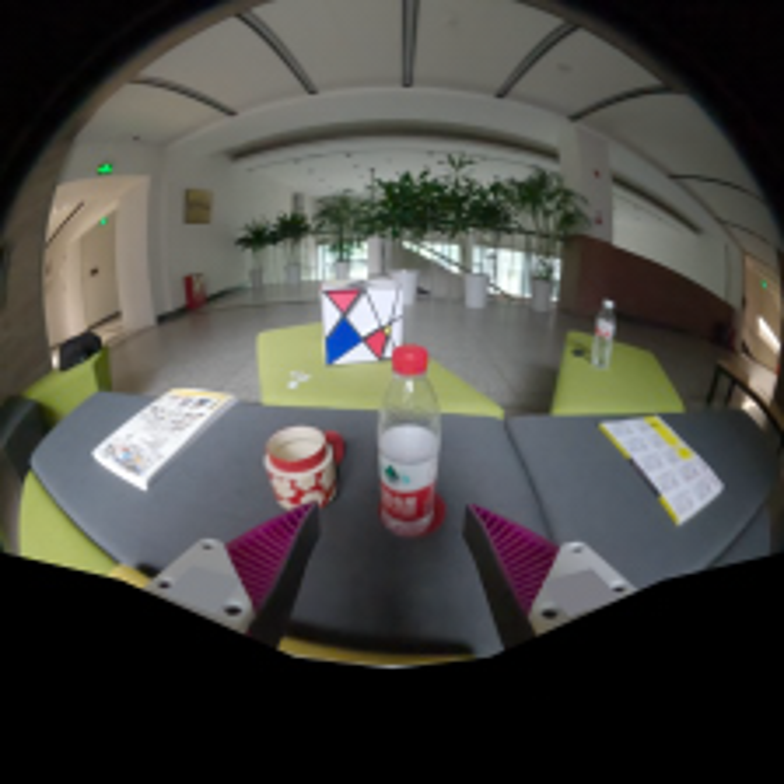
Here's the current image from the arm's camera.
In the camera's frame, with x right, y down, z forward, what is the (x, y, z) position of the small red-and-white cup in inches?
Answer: (-4.4, 3.4, 13.7)
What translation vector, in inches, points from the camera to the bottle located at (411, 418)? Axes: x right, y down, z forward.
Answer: (0.7, 1.0, 10.9)
